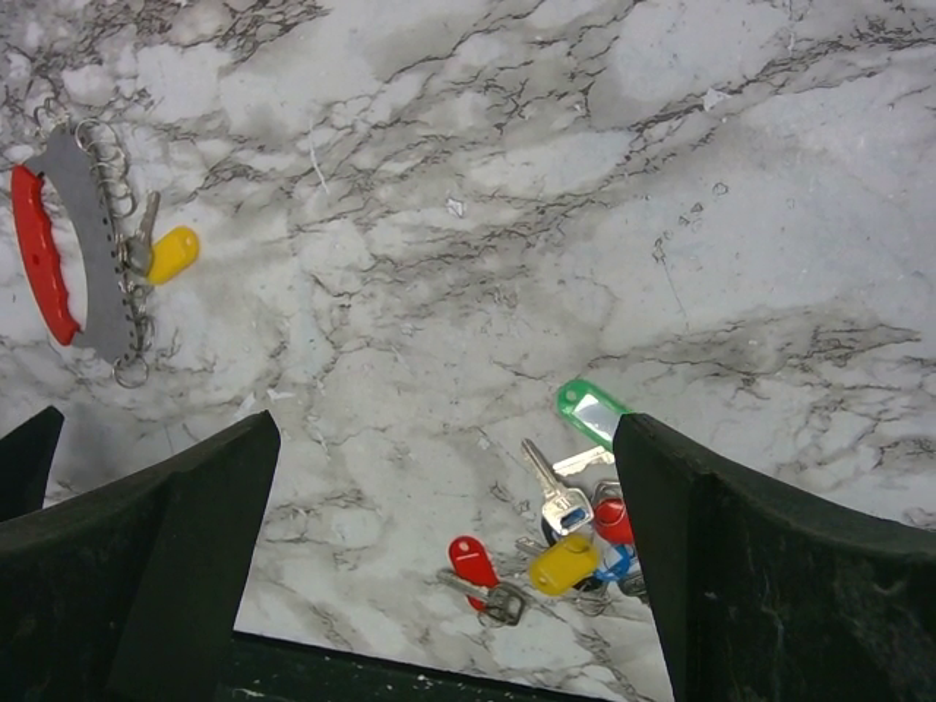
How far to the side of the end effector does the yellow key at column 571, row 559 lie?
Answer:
Right: 5.9 cm
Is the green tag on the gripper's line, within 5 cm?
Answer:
Nope
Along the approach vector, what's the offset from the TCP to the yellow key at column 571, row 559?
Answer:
Approx. 2.5 cm
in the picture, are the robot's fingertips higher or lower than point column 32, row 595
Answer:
Higher
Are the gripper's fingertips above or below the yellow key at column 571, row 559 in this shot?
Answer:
Above
